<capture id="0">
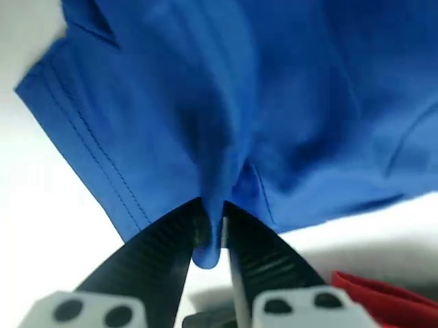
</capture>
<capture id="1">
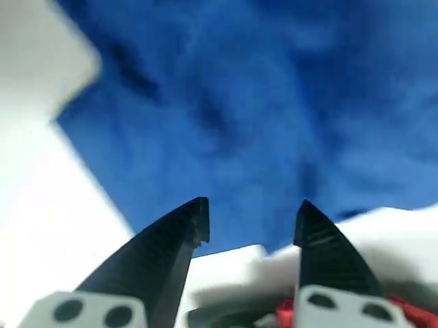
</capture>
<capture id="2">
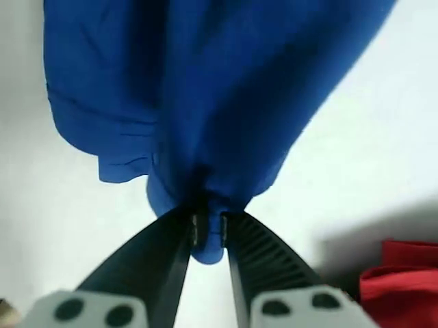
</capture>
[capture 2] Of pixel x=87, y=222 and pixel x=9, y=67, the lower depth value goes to pixel x=9, y=67.
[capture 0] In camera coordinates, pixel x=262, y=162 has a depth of 0.13 m.
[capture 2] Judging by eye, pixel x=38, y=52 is 0.15 m from the camera.
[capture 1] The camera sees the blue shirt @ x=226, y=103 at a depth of 0.15 m.
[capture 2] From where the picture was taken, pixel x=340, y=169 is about 0.18 m away.
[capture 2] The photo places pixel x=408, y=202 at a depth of 0.19 m.
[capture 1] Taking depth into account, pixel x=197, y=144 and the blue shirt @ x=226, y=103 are 0.03 m apart.
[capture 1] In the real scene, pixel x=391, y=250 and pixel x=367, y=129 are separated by 0.09 m, point to point.
